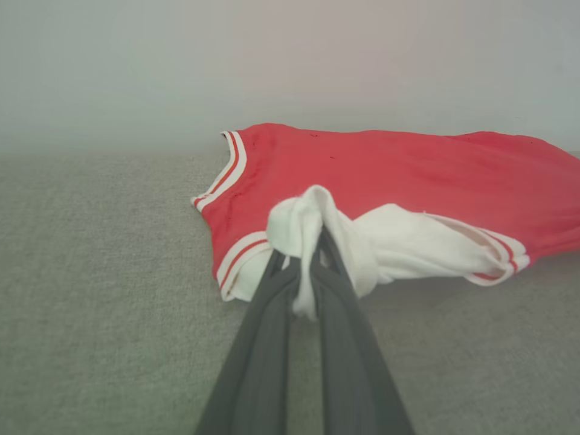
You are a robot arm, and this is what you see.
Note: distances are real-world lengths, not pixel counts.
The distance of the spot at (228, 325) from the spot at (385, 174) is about 7.2 in.
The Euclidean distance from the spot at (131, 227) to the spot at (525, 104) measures 23.2 in.
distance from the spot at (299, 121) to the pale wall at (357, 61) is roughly 4.5 in
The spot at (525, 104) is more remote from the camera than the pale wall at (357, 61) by 2.6 in.
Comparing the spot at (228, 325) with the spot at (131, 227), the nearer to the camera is the spot at (228, 325).
